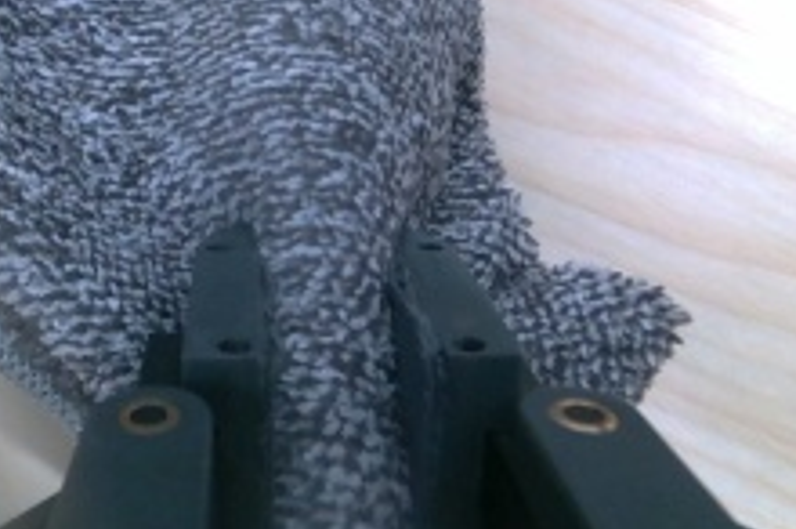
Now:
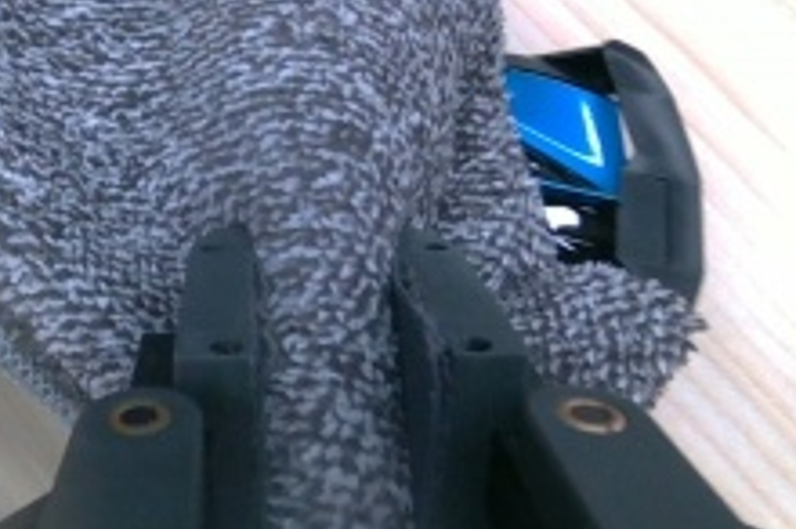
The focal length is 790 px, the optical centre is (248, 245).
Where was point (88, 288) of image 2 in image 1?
moved
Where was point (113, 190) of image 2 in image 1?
moved
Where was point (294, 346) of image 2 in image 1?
moved
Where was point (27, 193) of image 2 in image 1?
moved
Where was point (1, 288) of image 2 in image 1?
moved
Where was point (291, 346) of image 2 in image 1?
moved
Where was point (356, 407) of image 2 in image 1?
moved
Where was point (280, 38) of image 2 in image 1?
moved
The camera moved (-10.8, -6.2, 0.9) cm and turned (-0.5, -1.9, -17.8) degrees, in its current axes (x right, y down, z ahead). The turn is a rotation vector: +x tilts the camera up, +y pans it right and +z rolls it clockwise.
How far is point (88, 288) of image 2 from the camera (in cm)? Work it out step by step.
Match in image 1: it moved, so can't triangulate
Depth ≈ 9.1 cm
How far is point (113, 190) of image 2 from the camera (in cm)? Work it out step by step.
Match in image 1: it moved, so can't triangulate
Depth ≈ 9.7 cm
